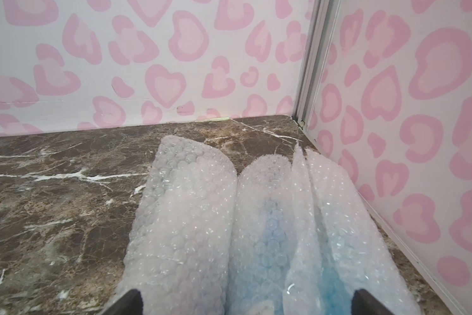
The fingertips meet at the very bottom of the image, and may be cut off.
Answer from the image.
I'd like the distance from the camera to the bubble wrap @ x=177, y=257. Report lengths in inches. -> Approximately 6 in
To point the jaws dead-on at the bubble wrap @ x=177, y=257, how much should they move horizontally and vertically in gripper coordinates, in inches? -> 2 in to the left, then 1 in down
